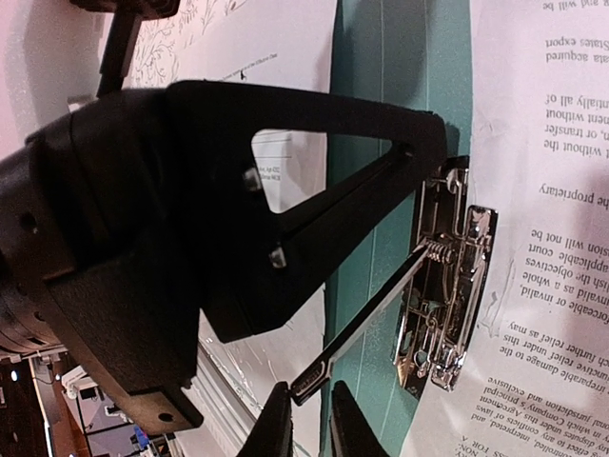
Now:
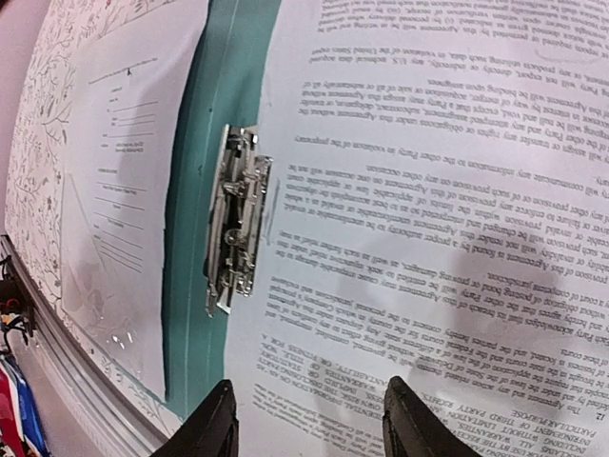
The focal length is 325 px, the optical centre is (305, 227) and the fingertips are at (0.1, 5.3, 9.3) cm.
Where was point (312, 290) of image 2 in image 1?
[542, 400]
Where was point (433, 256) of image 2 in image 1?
out of view
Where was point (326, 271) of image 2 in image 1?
[568, 381]
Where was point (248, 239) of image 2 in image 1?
[461, 326]
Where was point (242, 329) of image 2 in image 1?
[433, 425]
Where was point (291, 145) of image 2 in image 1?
[534, 198]
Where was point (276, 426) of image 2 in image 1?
out of view
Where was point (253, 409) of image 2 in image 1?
out of view
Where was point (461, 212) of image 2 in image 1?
out of view
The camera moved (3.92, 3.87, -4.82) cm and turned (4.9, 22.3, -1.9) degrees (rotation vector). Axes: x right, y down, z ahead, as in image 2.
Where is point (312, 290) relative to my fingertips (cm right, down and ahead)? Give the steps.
Same point in image 1: (542, 400)
Lens distortion: too large to triangulate
Depth by eye: about 14.5 cm
Right of the camera = (x - centre x) * depth / focal length = (312 - 305) * 14.5 / 325 = 0.3 cm
Down from the camera = (y - centre y) * depth / focal length = (290 - 227) * 14.5 / 325 = 2.8 cm
Offset = (right, down, depth) - fingertips = (0.3, 2.8, 14.5) - (0.1, 5.3, 9.3) = (0.2, -2.5, 5.2) cm
Between the fingers? no
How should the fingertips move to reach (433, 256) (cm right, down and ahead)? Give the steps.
Same point in image 1: out of view, so can't triangulate
Depth by eye: about 12.0 cm
Right of the camera: about 5.0 cm
Down from the camera: about 1.1 cm
Offset = (right, down, depth) - fingertips = (5.0, 1.1, 12.0) - (0.1, 5.3, 9.3) = (4.9, -4.2, 2.7) cm
Between the fingers? no
